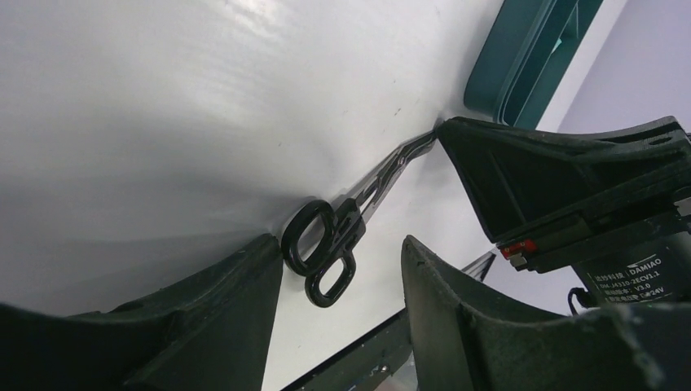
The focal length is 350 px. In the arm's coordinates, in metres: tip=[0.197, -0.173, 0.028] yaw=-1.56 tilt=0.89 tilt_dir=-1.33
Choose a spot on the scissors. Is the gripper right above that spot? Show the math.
Scissors: at (344, 221)
Going straight down, the gripper lands at: (308, 219)
Error right in the image ≈ 0.021 m
Error up in the image ≈ -0.016 m
Image right, in the arm's axes = (cos(yaw), sin(yaw)) = (cos(-1.56), sin(-1.56)) = (0.011, -1.000)
Image up, in the arm's axes = (-sin(yaw), cos(yaw)) = (1.000, 0.011)
Move = error right × image right + error up × image up = 0.021 × (0.011, -1.000) + (-0.016) × (1.000, 0.011) = (-0.016, -0.021) m
Target = tip + move = (0.197, -0.173) + (-0.016, -0.021) = (0.181, -0.194) m
Length of the move = √((-0.016)² + (-0.021)²) = 0.026 m
Lined up (within 0.02 m)? 0.026 ≥ 0.02, so no
